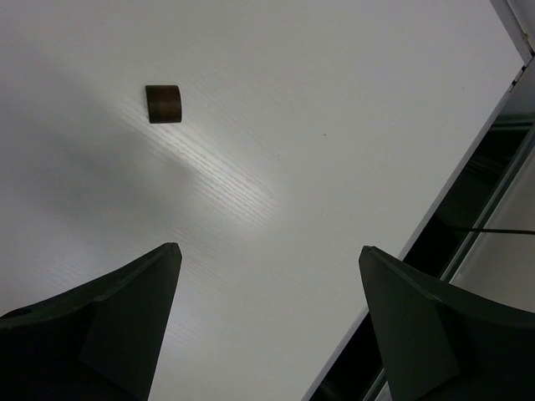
Measure the sideways offset of the small dark brown block from the jaws.
Options: right by 3.7 inches | left by 3.7 inches
left by 3.7 inches
How much does the wrist need to advance for the fingertips to be even with the small dark brown block?
Options: 7.3 inches | 15.3 inches
7.3 inches
